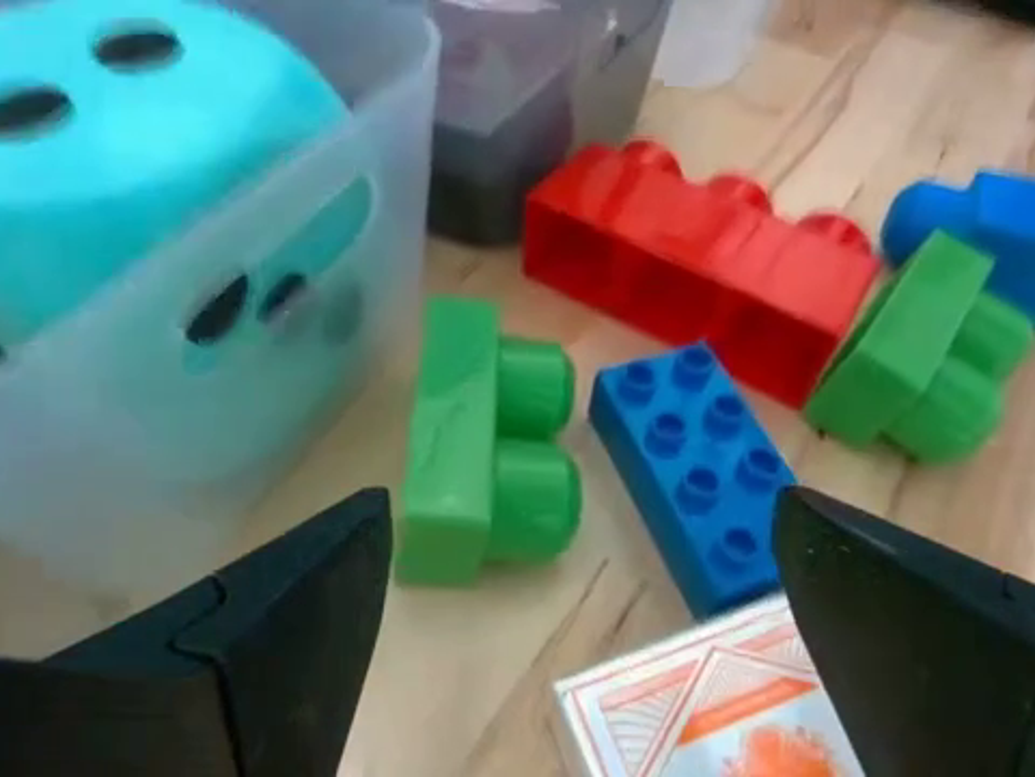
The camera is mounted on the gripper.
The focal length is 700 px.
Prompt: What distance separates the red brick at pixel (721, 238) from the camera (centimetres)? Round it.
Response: about 20 centimetres

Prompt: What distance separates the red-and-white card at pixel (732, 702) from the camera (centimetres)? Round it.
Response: about 13 centimetres

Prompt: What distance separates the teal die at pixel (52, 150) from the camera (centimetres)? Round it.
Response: about 12 centimetres

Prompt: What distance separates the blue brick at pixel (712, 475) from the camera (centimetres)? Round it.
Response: about 16 centimetres

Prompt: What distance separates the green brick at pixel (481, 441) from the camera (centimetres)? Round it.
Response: about 15 centimetres

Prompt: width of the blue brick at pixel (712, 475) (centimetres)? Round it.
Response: about 4 centimetres

